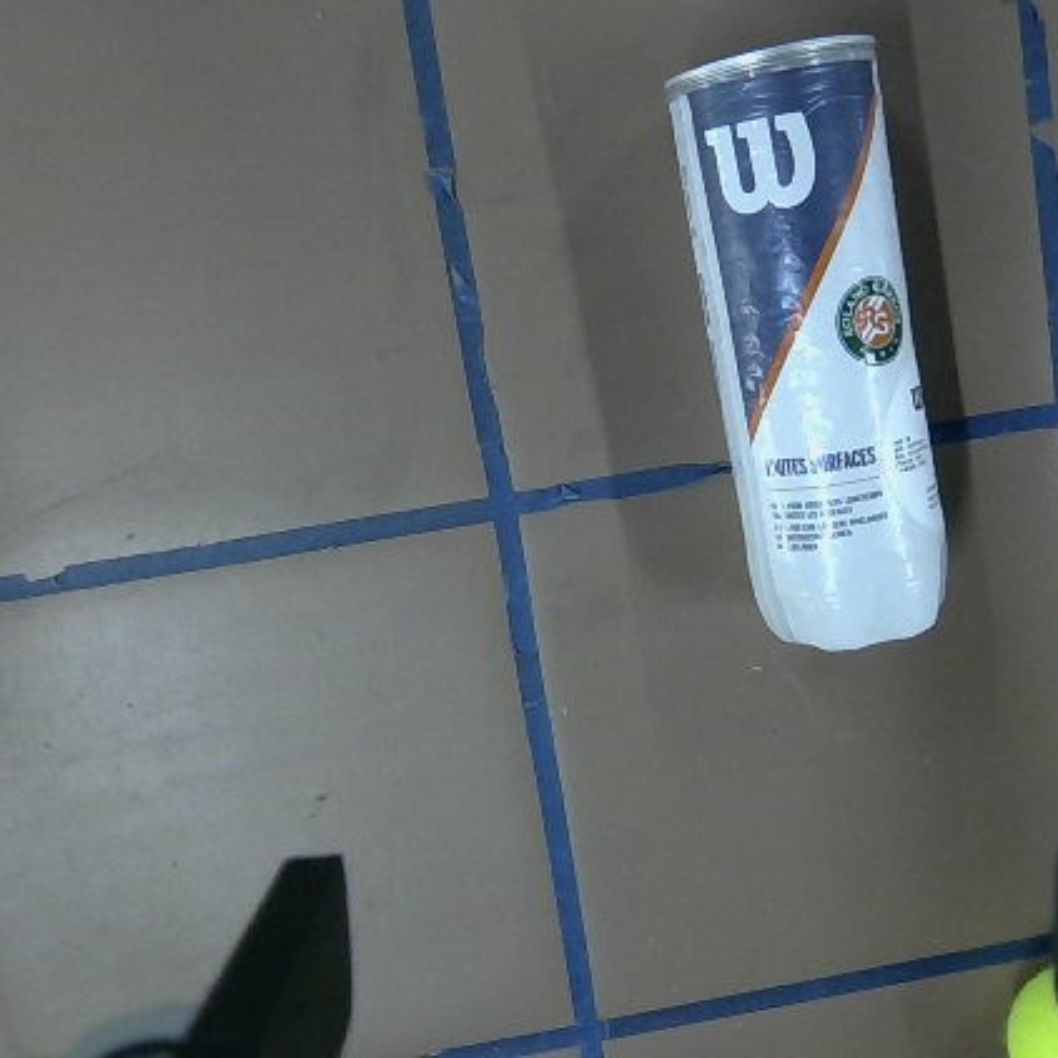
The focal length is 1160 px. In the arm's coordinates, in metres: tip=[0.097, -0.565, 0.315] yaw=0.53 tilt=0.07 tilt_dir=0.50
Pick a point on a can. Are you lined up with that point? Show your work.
Can: pixel (778, 124)
Going straight down, the gripper lands at: (583, 525)
Offset right in the picture ≈ 0.064 m
Offset up in the picture ≈ 0.147 m
Picture right, in the arm's axes = (cos(yaw), sin(yaw)) = (cos(0.53), sin(0.53)) = (0.863, 0.506)
Picture up, in the arm's axes = (-sin(yaw), cos(yaw)) = (-0.506, 0.863)
Move = offset right * picture right + offset up * picture up = 0.064 * (0.863, 0.506) + 0.147 * (-0.506, 0.863) = (-0.019, 0.159) m
New position = tip + move = (0.097, -0.565) + (-0.019, 0.159) = (0.078, -0.406) m
Distance to move = sqrt((-0.019)^2 + 0.159^2) = 0.160 m
Lined up (within 0.02 m)? 0.160 >= 0.02, so no
